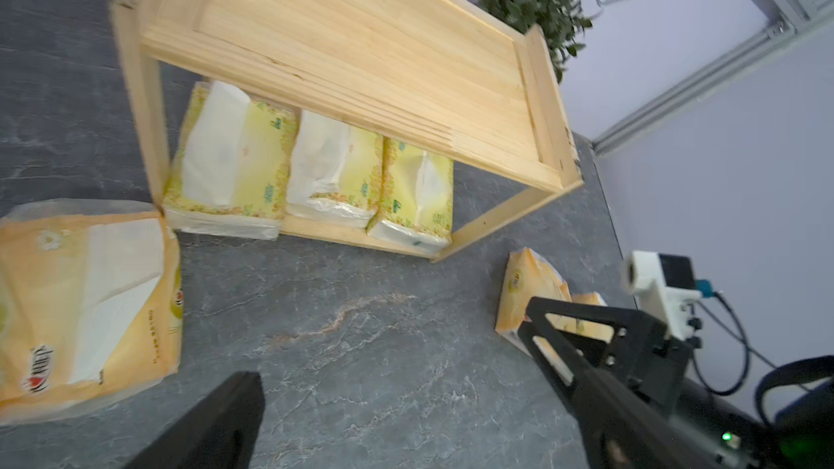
| remaining end effector advance to the orange-yellow tissue pack at [79, 313] | 0.12 metres |
| L/R of the orange-yellow tissue pack at [79, 313] w.r.t. gripper | left |
